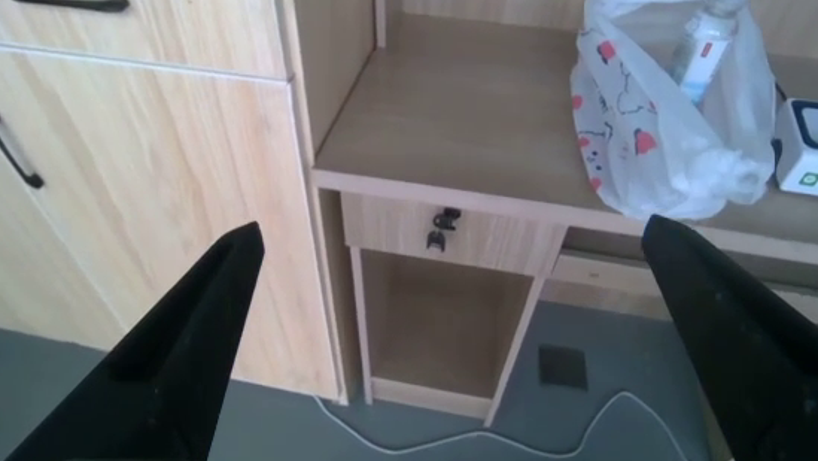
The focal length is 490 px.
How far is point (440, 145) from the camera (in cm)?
58.3
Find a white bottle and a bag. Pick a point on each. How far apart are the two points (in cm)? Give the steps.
White bottle: pixel (711, 26), depth ≈ 50.1 cm
Bag: pixel (678, 160), depth ≈ 43.2 cm
Offset across the image ≈ 17.0 cm
Depth offset = 50.1 - 43.2 = 6.9 cm
Straight-line distance = sqrt(offset across the image^2 + depth offset^2) = sqrt(17.0^2 + 6.9^2) = 18.3 cm
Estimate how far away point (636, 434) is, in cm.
99.0
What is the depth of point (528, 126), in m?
0.61
